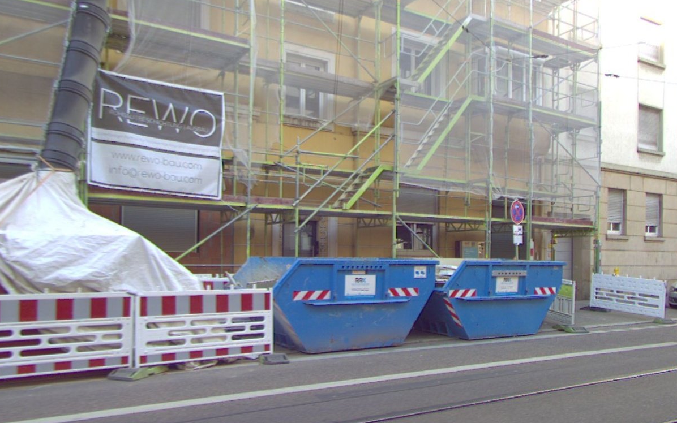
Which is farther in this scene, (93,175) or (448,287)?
(448,287)

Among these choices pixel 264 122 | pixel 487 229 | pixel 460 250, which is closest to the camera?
pixel 264 122

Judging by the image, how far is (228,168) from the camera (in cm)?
1253

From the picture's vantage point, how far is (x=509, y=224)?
14946mm

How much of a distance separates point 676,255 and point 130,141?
2229 centimetres

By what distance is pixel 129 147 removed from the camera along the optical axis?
31.8 ft

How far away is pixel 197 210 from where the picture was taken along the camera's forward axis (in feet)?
40.4

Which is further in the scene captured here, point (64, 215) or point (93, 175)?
point (93, 175)

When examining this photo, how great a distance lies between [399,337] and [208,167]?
4.74 m

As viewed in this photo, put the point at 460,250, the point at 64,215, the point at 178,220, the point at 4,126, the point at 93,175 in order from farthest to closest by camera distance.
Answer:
the point at 460,250
the point at 178,220
the point at 4,126
the point at 93,175
the point at 64,215

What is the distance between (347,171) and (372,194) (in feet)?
2.89

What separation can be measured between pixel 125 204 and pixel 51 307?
17.1ft

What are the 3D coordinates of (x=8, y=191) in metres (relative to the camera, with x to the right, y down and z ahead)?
(-4.41, -0.26, 7.28)

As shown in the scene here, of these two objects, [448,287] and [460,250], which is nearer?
[448,287]

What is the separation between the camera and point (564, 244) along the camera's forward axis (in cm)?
2045

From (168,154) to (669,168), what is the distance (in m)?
20.8

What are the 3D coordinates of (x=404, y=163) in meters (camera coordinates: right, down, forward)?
(1.61, -1.13, 13.95)

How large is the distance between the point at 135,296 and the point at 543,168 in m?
15.2

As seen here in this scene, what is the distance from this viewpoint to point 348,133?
14.7m

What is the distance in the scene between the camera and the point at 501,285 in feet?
37.8

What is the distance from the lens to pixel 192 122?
10443 mm

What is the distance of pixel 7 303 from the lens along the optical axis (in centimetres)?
629

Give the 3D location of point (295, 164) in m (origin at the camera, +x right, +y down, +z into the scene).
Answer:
(-1.01, -1.03, 13.08)
